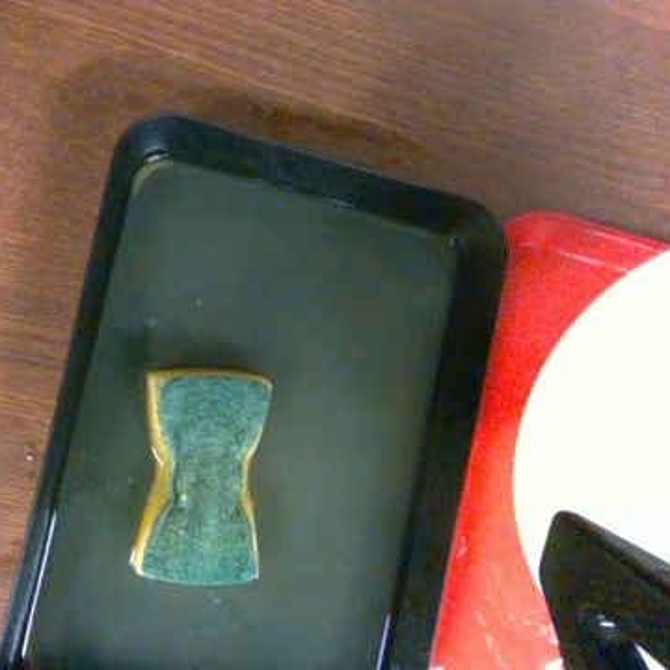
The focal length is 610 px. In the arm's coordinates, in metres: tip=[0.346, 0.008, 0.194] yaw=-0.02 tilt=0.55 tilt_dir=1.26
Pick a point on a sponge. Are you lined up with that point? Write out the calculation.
Sponge: at (207, 402)
Where the gripper would land: (177, 436)
Gap right in the image ≈ 0.013 m
Gap up in the image ≈ 0.015 m
Image right, in the arm's axes = (cos(yaw), sin(yaw)) = (cos(-0.02), sin(-0.02)) = (1.000, -0.020)
Image up, in the arm's axes = (-sin(yaw), cos(yaw)) = (0.020, 1.000)
Move = gap right * image right + gap up * image up = 0.013 * (1.000, -0.020) + 0.015 * (0.020, 1.000) = (0.013, 0.015) m
New position = tip + move = (0.346, 0.008) + (0.013, 0.015) = (0.359, 0.023) m
Length of the move = sqrt(0.013^2 + 0.015^2) = 0.01985 m
Lined up (within 0.02 m)? 0.01985 < 0.02, so yes
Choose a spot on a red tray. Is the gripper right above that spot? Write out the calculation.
Red tray: at (572, 254)
Where the gripper would land: (177, 436)
Gap right in the image ≈ 0.219 m
Gap up in the image ≈ 0.097 m
Image right, in the arm's axes = (cos(yaw), sin(yaw)) = (cos(-0.02), sin(-0.02)) = (1.000, -0.020)
Image up, in the arm's axes = (-sin(yaw), cos(yaw)) = (0.020, 1.000)
Move = gap right * image right + gap up * image up = 0.219 * (1.000, -0.020) + 0.097 * (0.020, 1.000) = (0.221, 0.093) m
New position = tip + move = (0.346, 0.008) + (0.221, 0.093) = (0.567, 0.101) m
Length of the move = sqrt(0.221^2 + 0.093^2) = 0.240 m
Lined up (within 0.02 m)? 0.240 >= 0.02, so no
